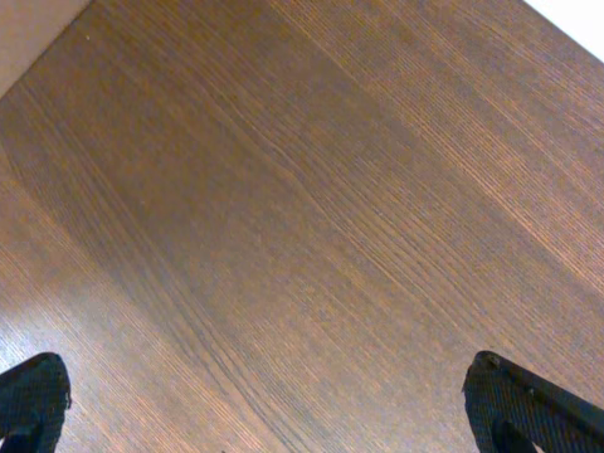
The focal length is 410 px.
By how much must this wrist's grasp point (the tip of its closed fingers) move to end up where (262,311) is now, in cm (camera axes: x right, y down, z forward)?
(-2.7, 4.0, 25.9)

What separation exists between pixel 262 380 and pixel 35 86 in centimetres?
35.2

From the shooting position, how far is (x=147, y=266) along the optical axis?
14.15 inches

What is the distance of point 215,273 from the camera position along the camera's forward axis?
0.358 meters

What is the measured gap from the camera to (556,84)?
36.6 cm

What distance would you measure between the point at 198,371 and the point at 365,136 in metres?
0.254

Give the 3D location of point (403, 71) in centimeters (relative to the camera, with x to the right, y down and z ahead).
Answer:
(8.9, -13.8, 37.0)

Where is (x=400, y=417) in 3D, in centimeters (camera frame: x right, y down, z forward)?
(8.1, 15.9, 34.4)

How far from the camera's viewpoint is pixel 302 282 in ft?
1.167

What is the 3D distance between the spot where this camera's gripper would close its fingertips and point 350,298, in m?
0.265

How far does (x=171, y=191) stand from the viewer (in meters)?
0.365

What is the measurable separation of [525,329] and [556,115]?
0.604 feet

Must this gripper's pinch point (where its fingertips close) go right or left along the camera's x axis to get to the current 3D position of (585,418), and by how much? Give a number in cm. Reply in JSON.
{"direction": "right", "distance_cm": 5.2}

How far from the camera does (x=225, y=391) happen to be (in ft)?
1.143

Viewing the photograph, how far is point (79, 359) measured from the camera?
0.353 metres

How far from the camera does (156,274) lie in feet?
1.176

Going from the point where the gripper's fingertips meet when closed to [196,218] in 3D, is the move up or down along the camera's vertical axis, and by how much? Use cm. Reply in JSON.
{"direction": "up", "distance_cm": 4.1}

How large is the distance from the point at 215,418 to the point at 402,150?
283mm

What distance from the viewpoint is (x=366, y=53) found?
0.373m

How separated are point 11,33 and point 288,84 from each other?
252 millimetres

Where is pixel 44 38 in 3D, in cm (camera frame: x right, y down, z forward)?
(-24.7, -18.1, 37.2)

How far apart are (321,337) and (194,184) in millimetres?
176
